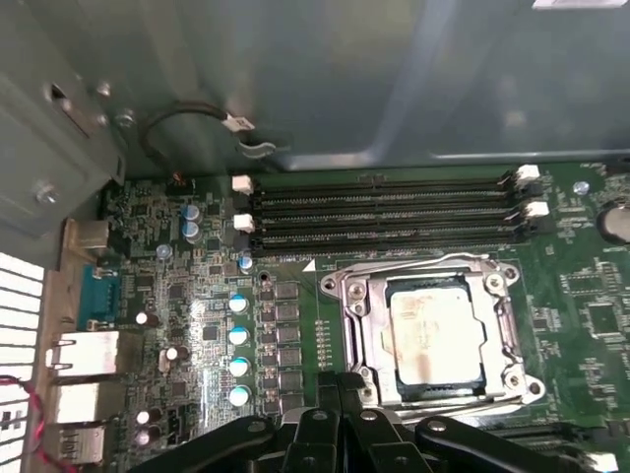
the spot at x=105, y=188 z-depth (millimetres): 205
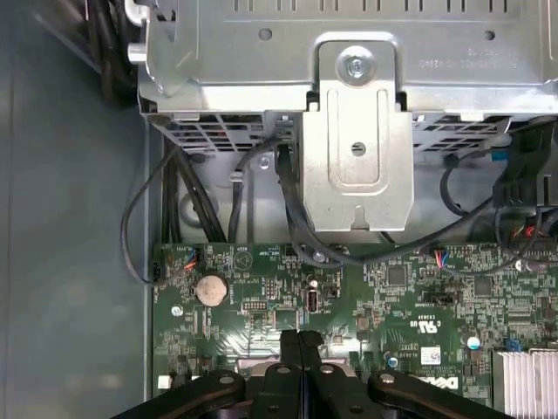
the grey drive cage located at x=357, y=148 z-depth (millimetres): 152
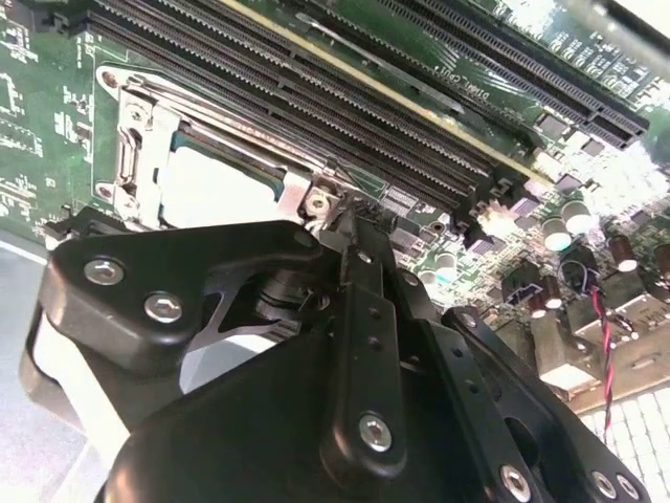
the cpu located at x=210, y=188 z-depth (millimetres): 155
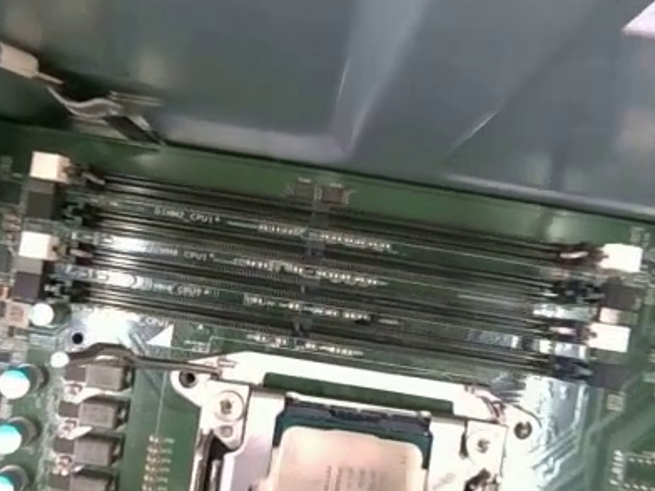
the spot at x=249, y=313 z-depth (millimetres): 181
